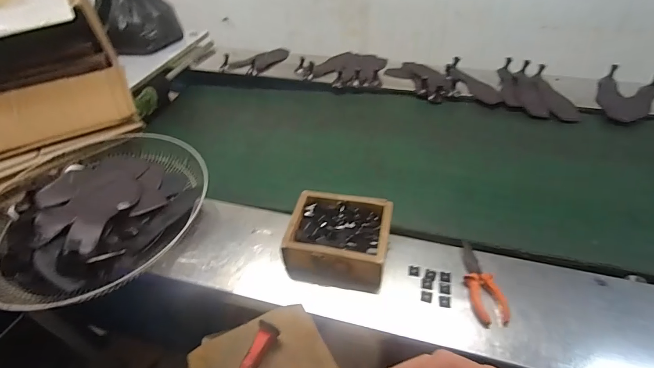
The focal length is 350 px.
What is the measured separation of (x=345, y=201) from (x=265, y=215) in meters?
0.177

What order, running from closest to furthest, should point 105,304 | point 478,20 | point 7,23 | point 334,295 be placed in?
1. point 334,295
2. point 7,23
3. point 105,304
4. point 478,20

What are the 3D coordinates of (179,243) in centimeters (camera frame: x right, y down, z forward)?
(-29.5, 12.0, 70.3)

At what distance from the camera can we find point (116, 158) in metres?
0.836

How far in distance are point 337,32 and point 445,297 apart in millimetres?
1648

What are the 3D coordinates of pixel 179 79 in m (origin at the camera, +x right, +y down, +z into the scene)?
(-0.520, -0.368, 1.238)

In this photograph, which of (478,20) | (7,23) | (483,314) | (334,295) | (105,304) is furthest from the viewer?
(478,20)

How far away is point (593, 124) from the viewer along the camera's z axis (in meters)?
0.958

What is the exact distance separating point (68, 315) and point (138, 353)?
0.279 metres

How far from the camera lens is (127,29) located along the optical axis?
125.4 cm

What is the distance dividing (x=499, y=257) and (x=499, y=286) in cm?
5.4

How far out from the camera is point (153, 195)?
2.502 ft

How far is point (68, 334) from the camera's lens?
107.0cm

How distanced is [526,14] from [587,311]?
1.603 meters

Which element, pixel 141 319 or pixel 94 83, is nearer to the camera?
pixel 94 83

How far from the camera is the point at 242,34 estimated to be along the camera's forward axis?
2064 mm

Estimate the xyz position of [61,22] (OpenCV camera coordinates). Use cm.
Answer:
(-64.2, -39.0, 84.9)

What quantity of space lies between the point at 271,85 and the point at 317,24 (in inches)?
35.90

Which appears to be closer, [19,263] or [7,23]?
[19,263]

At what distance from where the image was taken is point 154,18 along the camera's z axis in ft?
4.320

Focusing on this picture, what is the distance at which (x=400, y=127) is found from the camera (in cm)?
106.1

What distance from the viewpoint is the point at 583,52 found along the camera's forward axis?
1691 millimetres

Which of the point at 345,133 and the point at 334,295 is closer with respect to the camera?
the point at 334,295
